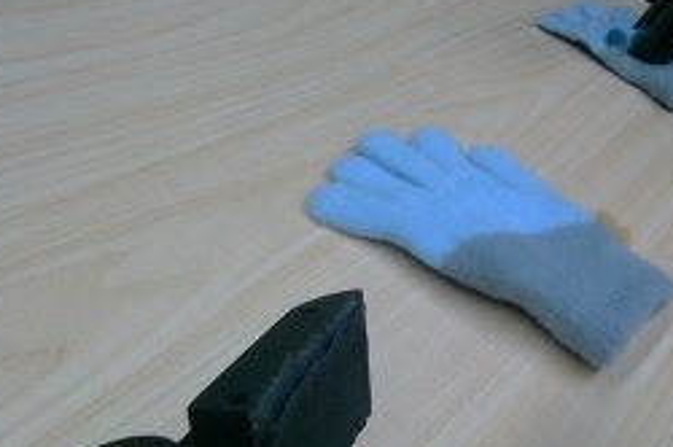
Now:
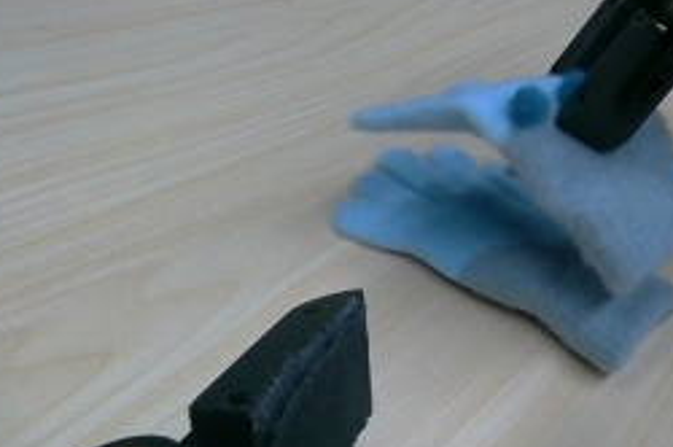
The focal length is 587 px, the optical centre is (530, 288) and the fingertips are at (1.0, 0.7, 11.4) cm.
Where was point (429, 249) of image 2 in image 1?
[411, 237]
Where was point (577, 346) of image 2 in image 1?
[567, 339]
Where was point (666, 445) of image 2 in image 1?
[659, 443]
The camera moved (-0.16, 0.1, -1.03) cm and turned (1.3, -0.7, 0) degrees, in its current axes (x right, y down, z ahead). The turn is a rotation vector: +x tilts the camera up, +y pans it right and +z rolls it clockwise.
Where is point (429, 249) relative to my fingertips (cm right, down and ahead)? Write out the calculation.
Match in image 1: (411, 237)
Lens distortion: small
Without the rotation = (411, 237) rotated by (-1.3, 0.7, 0) degrees = (419, 251)
Parallax in x = 419 - 429 = -10 px
Pixels from centre = 419 - 530 = -111 px
Depth = (focal length * move right - pixels from centre * move ahead) / parallax = (587 * (-0.16) - (-111) * (-1.03)) / (-10) = (-93.92 - 114.33) / (-10) = -208.25 / (-10) = 20.8 cm
Right of the camera = (x - centre x) * depth / focal length = (429 - 530) * 20.8 / 587 = -3.6 cm
Down from the camera = (y - centre y) * depth / focal length = (249 - 288) * 20.8 / 587 = -1.4 cm
Offset = (right, down, depth) - fingertips = (-3.6, -1.4, 20.8) - (1.0, 0.7, 11.4) = (-4.6, -2.1, 9.4) cm
Between the fingers? no
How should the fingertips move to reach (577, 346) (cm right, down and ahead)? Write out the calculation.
Match in image 1: (567, 339)
Lens distortion: small
Without the rotation = (567, 339) rotated by (-1.3, 0.7, 0) degrees = (574, 352)
Parallax in y = 352 - 346 = 6 px, too small to triangulate
Depth by eye ~ 19.9 cm
Right of the camera = (x - centre x) * depth / focal length = (577 - 530) * 19.9 / 587 = 1.6 cm
Down from the camera = (y - centre y) * depth / focal length = (346 - 288) * 19.9 / 587 = 2.0 cm
Offset = (right, down, depth) - fingertips = (1.6, 2.0, 19.9) - (1.0, 0.7, 11.4) = (0.6, 1.3, 8.5) cm
Between the fingers? no
